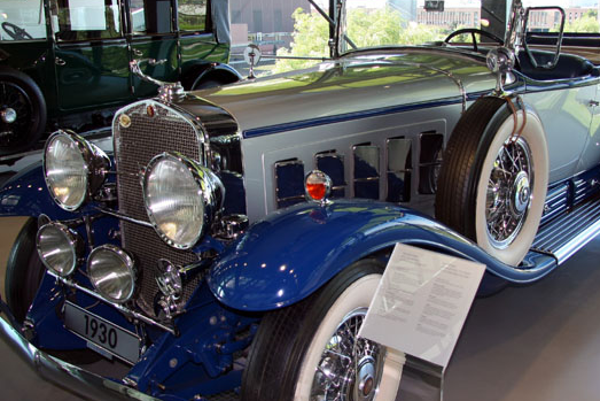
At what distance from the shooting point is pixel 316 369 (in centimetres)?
227

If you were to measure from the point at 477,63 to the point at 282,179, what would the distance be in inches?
63.6

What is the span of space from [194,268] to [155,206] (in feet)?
0.89

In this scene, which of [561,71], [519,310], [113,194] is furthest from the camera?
[561,71]

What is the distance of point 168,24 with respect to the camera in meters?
8.10

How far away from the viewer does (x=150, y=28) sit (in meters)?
7.99

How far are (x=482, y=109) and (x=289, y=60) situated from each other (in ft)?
24.9

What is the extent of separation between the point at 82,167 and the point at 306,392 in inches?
54.6

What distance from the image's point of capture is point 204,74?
810 centimetres

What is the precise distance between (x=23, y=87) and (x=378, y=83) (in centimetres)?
447

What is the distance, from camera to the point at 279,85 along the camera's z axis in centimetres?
321

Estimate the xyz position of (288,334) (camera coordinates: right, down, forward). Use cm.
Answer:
(-4, 44, 220)

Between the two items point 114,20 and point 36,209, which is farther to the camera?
point 114,20

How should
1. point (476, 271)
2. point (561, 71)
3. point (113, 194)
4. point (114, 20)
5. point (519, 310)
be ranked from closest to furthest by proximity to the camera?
point (476, 271), point (113, 194), point (519, 310), point (561, 71), point (114, 20)

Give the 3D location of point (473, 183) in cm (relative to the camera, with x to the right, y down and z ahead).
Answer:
(77, -8, 296)

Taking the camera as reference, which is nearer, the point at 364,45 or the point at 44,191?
the point at 44,191

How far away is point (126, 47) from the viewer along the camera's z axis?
25.4 ft

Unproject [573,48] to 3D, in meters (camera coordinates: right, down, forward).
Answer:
(2.18, -1.21, 5.25)

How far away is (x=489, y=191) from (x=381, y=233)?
117 centimetres

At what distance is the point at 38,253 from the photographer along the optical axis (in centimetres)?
310

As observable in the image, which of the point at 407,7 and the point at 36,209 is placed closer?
the point at 36,209

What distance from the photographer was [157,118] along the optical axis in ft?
9.11

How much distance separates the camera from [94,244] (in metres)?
3.14
